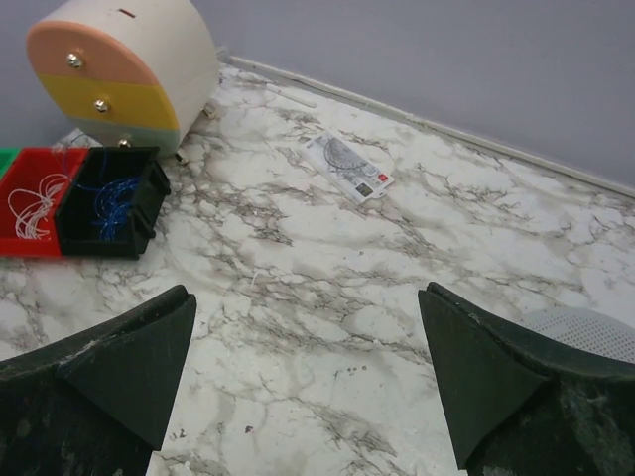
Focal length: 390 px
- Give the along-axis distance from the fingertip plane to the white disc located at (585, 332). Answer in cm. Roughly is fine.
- 11cm
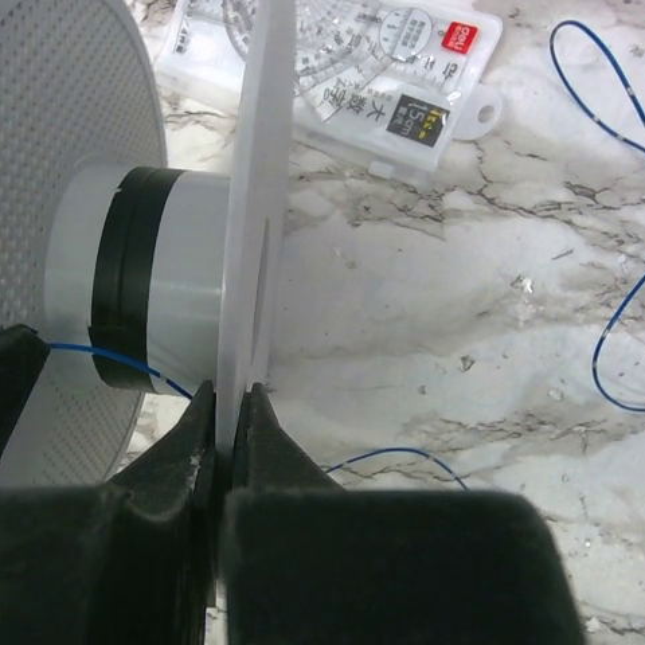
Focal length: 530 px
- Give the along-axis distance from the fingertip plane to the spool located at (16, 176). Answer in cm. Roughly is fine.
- 3cm
